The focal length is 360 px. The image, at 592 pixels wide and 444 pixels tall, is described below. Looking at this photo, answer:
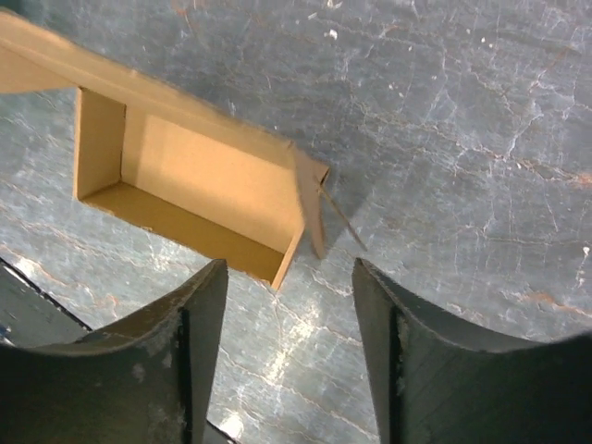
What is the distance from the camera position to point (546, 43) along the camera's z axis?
0.274 metres

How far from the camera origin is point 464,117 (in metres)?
0.287

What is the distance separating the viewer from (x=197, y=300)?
0.335 ft

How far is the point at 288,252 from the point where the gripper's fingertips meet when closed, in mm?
106

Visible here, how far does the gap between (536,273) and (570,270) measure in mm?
26

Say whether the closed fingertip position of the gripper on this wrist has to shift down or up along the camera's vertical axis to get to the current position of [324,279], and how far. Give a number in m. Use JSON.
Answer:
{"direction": "down", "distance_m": 0.032}

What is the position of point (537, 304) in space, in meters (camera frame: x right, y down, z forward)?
(0.199, 0.067, 0.292)

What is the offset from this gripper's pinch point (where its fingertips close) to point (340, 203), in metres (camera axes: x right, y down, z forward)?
(0.042, -0.035, 0.158)

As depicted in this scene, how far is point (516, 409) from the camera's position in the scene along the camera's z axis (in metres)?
0.047

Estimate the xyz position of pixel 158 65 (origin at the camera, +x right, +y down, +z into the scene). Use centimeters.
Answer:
(-12.1, -14.0, 31.9)

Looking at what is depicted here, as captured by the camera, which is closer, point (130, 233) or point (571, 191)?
point (571, 191)

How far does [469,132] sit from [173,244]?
27.1 cm

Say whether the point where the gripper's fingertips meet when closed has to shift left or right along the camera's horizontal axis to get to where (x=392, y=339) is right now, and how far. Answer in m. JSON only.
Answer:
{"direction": "right", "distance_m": 0.027}

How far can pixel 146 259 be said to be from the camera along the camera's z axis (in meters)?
0.337

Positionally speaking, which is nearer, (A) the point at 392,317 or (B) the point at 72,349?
(B) the point at 72,349

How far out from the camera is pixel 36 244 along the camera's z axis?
0.352m

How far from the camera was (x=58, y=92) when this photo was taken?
0.334m

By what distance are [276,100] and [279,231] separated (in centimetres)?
11.2

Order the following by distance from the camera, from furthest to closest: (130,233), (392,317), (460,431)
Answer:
(130,233)
(392,317)
(460,431)

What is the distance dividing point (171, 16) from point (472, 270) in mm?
337

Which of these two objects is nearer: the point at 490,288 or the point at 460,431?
the point at 460,431

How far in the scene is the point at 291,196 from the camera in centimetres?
29.5

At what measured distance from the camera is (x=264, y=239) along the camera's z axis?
312mm

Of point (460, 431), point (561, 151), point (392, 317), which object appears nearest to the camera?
point (460, 431)

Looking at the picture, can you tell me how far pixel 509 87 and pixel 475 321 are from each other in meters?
0.190

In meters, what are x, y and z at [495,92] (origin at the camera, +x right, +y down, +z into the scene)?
(0.159, -0.102, 0.283)

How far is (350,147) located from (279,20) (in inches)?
4.78
